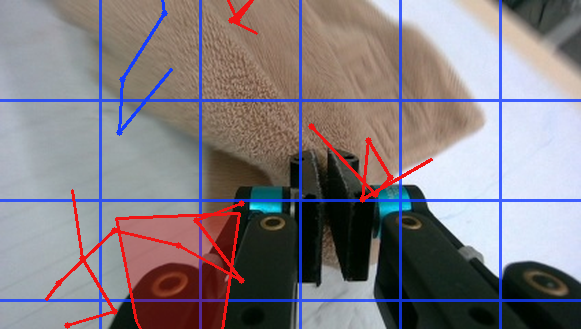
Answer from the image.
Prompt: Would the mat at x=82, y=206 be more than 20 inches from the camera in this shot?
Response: No

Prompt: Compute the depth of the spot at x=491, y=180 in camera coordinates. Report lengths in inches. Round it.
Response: 9 inches

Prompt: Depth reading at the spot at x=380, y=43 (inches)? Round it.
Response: 10 inches

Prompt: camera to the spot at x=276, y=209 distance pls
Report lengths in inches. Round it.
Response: 3 inches

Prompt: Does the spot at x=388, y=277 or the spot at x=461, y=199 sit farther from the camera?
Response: The spot at x=461, y=199

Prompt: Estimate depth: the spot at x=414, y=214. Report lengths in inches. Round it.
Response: 3 inches

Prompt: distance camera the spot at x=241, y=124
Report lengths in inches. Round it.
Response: 6 inches

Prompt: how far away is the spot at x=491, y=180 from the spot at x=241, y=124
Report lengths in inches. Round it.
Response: 7 inches

